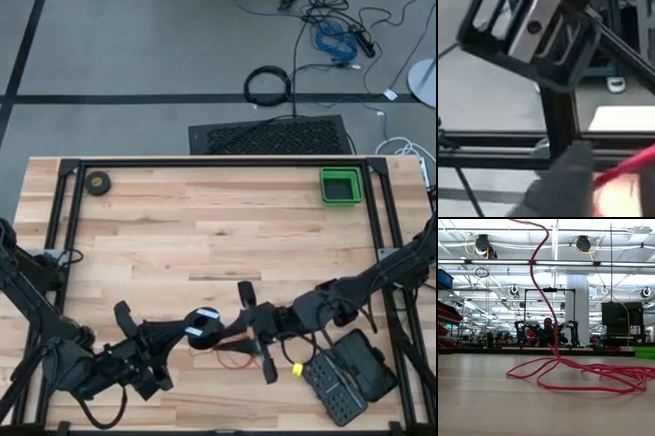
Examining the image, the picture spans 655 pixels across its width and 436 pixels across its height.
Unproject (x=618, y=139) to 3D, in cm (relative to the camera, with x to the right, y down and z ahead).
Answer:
(10.0, 4.2, 63.2)

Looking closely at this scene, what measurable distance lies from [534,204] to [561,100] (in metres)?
0.495

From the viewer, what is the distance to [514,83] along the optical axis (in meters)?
2.852

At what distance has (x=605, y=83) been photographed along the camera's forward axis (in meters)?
2.616

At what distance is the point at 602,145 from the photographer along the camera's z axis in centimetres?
63.5

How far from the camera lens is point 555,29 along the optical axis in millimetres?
198

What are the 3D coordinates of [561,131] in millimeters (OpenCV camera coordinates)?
(20, 29, 590)

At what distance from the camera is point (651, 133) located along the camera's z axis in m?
0.629

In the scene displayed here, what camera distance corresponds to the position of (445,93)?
9.413 ft

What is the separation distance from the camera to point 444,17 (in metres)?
4.464

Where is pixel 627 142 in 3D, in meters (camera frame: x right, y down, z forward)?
(0.110, 0.045, 0.626)

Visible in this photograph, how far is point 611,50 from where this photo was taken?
51.5 centimetres

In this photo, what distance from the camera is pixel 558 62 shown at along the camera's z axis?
204 mm
